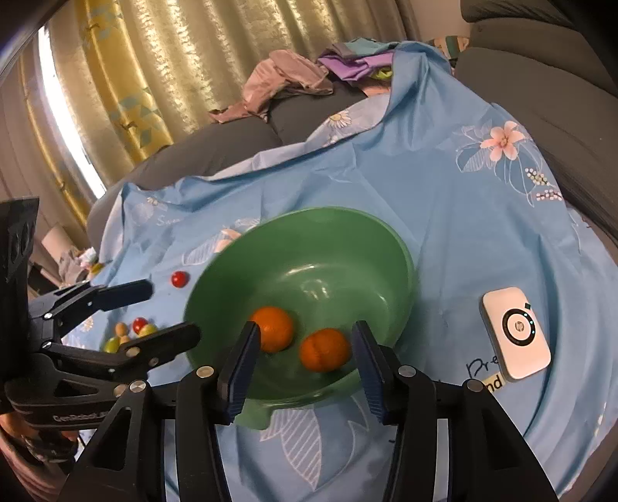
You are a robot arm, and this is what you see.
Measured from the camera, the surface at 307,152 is fifty-four centimetres away.
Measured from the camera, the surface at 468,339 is eighteen centimetres away.
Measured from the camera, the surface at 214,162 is fifty-seven centimetres away.
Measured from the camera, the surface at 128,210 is fifty-five centimetres away.
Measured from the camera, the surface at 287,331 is twenty-two centimetres away.
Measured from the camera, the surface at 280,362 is twenty-one centimetres away.
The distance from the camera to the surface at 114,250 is sixty centimetres.
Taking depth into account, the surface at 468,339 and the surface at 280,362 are eighteen centimetres apart.
